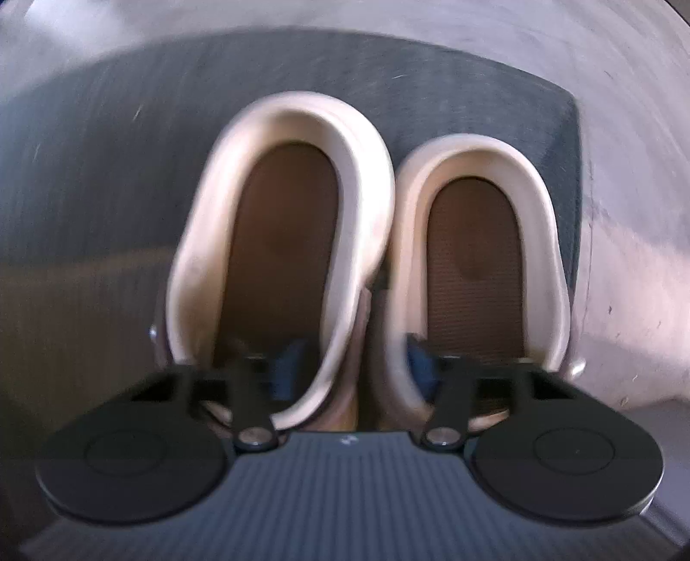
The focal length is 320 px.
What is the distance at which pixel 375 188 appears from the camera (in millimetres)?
129

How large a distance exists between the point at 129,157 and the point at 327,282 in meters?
0.18

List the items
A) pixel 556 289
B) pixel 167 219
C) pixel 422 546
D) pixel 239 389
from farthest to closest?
pixel 167 219
pixel 556 289
pixel 239 389
pixel 422 546

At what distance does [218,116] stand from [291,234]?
0.11 m

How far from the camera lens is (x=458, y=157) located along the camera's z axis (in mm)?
141

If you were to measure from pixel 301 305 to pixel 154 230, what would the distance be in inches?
4.62

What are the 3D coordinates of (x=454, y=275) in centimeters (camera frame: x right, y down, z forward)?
(4.8, -0.2, 14.3)

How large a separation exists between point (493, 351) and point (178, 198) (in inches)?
7.75

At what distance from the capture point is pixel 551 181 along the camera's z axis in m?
0.17

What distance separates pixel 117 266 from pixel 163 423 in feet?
0.55

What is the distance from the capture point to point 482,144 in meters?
0.14

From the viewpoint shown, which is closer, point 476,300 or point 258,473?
point 258,473

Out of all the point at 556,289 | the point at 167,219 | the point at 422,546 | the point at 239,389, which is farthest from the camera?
the point at 167,219

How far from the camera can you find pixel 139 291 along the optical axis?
17.1 centimetres

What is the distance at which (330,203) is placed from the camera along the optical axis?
14.6 cm

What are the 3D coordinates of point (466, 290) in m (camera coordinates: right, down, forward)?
(0.054, 0.005, 0.142)

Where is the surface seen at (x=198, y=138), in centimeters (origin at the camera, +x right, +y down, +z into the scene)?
(-10.0, -9.2, 17.8)

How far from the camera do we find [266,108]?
137mm

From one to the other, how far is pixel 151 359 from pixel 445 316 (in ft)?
0.57

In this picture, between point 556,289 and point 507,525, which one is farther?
point 556,289

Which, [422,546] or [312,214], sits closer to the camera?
[422,546]

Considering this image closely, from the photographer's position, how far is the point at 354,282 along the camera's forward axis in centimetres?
12.4

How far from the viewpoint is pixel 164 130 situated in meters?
0.18
